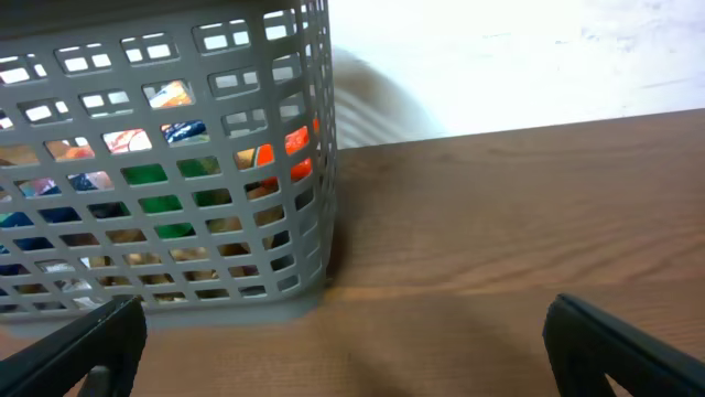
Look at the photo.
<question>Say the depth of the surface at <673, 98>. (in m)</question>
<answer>Roughly 0.563m.</answer>
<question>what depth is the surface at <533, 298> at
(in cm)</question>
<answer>Its depth is about 30.1cm.</answer>
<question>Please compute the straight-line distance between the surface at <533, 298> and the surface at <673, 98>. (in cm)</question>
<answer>~50.7cm</answer>
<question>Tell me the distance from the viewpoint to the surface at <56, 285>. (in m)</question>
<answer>0.286m or so.</answer>
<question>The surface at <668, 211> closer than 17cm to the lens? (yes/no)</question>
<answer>no</answer>
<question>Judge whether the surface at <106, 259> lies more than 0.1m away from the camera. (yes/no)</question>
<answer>yes</answer>
